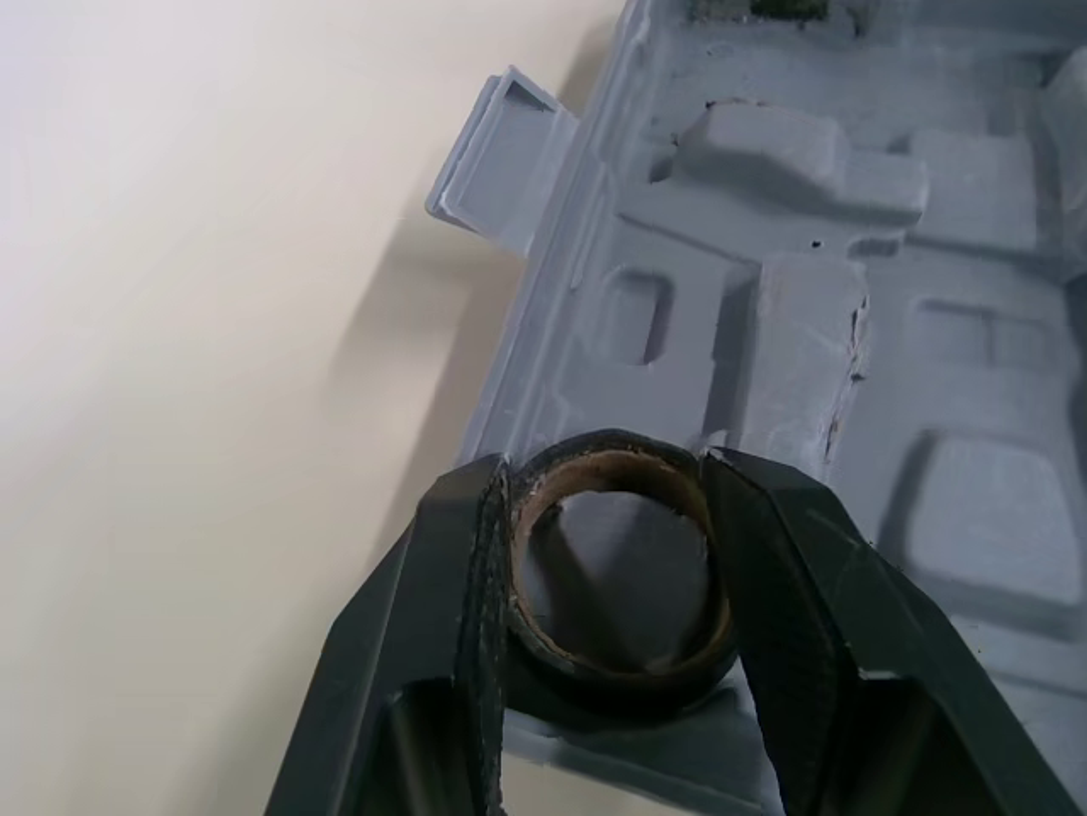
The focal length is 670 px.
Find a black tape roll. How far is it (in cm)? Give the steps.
Location: (605, 459)
Edges: (586, 433), (637, 714)
Apparent size = √((637 - 586)² + (714 - 433)²) = 286 px
Real size ≈ 4.2 cm
Depth = focal length × real size / apparent size = 670 × 4.2 / 286 = 9.8 cm
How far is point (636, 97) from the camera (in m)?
0.16
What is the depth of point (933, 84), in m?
0.16
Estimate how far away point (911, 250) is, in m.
0.13
